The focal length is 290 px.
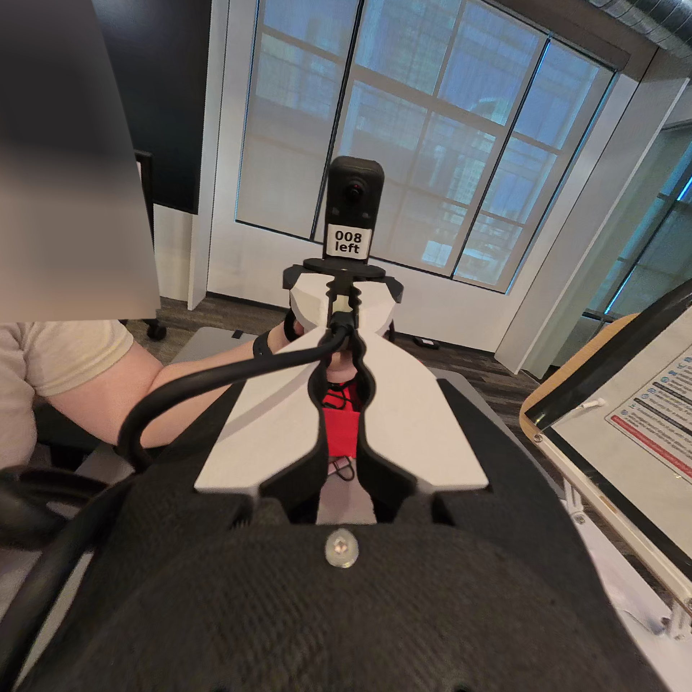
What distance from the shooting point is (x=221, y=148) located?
7.768 ft

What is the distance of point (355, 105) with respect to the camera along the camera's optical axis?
241.5cm

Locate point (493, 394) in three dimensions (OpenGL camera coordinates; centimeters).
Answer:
(133.1, -43.4, -261.8)

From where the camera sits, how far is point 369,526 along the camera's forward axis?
0.175 ft

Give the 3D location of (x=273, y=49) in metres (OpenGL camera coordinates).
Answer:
(-0.550, 2.249, -2.200)

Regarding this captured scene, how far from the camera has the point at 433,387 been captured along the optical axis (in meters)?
0.091

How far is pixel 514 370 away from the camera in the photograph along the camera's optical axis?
325.1 cm

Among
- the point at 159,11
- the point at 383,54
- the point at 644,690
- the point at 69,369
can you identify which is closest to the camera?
the point at 644,690

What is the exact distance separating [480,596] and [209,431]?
2.65 inches

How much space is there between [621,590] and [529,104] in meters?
3.518

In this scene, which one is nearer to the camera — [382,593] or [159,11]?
[382,593]

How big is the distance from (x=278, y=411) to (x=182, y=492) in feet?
0.096

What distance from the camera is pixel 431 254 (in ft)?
9.930

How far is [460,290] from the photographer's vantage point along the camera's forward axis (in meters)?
3.170

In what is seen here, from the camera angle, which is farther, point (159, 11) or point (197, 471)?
point (159, 11)

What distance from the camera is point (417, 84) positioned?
2.408m

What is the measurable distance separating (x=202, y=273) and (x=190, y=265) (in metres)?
0.275

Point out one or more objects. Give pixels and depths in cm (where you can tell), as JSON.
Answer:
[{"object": "black-framed board", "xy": [617, 412], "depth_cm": 36.1}, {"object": "cable", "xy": [224, 374]}]
